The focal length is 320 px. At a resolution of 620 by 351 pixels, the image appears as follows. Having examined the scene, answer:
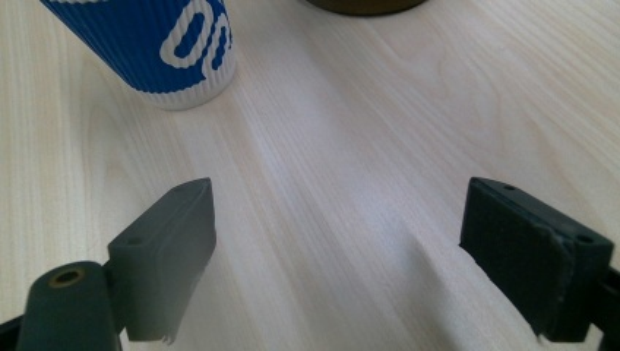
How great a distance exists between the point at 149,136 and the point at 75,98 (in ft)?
0.19

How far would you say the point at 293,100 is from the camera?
165 mm

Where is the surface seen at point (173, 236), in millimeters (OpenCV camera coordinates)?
(-30, 14, 70)

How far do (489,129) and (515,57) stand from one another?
50mm

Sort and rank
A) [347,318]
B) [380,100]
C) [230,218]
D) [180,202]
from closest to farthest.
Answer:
[180,202] → [347,318] → [230,218] → [380,100]

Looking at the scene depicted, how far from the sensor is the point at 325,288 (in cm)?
12.4

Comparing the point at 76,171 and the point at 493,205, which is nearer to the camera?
the point at 493,205

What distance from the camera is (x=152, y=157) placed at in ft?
0.52

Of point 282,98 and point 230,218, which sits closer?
point 230,218

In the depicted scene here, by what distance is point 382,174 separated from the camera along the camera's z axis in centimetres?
14.3

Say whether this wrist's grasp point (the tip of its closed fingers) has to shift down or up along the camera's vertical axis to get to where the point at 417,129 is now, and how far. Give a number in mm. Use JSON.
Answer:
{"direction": "up", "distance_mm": 28}

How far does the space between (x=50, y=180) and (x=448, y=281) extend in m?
0.19

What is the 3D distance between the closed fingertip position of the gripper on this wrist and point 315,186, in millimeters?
31

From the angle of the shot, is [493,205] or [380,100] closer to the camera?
[493,205]

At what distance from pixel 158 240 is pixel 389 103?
0.420 feet

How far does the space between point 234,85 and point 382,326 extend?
13.7cm

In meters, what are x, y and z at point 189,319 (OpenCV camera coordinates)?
(-0.047, 0.056, 0.123)

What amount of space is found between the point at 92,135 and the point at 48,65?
69mm

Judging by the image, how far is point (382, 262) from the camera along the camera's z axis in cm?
12.6

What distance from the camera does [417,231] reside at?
13.0 centimetres

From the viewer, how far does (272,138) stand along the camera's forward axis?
0.16 meters

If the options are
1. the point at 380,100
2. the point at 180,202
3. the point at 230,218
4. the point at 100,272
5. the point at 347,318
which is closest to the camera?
the point at 100,272

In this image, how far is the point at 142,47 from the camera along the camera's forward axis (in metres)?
0.13

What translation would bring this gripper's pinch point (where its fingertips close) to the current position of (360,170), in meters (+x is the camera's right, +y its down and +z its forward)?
(0.014, -0.009, 0.032)

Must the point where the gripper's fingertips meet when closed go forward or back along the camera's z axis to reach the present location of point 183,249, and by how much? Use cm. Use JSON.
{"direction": "back", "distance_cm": 3.8}

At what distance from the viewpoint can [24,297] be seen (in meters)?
0.13

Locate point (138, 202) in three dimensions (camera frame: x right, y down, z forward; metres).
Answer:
(-0.080, 0.013, 0.147)
